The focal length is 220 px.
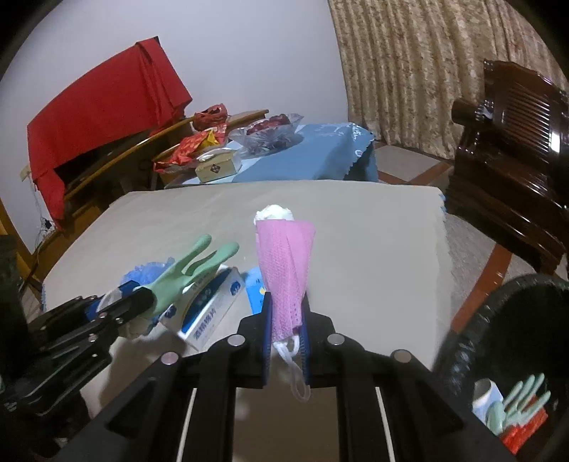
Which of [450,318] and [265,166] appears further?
[265,166]

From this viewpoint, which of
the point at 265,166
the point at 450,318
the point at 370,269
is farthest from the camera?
the point at 265,166

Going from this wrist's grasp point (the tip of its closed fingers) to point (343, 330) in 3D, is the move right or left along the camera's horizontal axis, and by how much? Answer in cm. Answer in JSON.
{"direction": "right", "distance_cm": 5.5}

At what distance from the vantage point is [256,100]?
1602mm

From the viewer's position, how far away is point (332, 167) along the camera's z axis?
0.571m

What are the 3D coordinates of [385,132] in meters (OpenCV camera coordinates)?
(1.020, -1.114, 1.847)

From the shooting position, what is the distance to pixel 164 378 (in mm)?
54

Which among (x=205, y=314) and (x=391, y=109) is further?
(x=391, y=109)

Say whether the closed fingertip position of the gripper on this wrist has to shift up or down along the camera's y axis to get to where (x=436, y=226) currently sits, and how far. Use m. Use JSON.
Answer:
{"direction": "up", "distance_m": 0.060}

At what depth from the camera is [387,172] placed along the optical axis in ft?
4.677

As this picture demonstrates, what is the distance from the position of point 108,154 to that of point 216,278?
1.415m

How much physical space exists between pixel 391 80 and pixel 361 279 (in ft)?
7.047

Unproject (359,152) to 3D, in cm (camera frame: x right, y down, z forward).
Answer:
(29.0, -34.7, 76.2)

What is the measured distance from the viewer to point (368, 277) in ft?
0.760

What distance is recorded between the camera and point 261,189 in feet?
1.492

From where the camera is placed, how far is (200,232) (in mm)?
389

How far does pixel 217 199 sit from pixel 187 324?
341mm

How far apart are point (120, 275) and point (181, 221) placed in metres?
0.184

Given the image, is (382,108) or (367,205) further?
(382,108)

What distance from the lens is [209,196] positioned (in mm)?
508

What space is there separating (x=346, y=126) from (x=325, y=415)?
896 millimetres

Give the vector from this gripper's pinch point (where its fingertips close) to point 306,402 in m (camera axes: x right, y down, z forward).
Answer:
(0.017, 0.099, 0.018)

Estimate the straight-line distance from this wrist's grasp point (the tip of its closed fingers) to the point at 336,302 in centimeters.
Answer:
10.7

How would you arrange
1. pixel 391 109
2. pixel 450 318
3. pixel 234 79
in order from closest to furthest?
pixel 450 318, pixel 234 79, pixel 391 109

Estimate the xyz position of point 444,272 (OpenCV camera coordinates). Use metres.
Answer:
(0.193, 0.036, 0.212)

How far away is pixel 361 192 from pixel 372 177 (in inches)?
26.20

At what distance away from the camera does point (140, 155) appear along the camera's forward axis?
1130 millimetres
